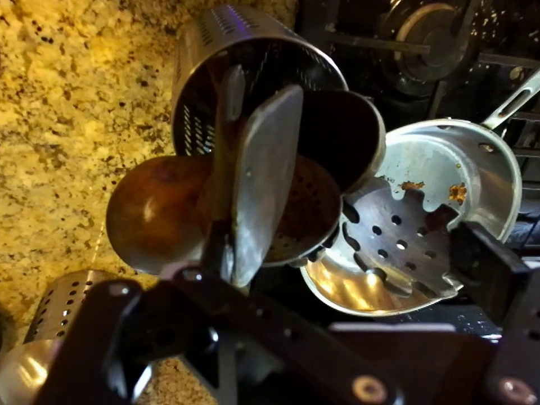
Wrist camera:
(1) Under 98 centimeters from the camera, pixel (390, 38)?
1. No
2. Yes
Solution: 2. Yes
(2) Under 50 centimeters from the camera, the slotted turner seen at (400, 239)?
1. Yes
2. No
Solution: 1. Yes
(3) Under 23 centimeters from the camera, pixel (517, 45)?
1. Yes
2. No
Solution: 2. No
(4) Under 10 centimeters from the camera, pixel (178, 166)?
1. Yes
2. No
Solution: 2. No
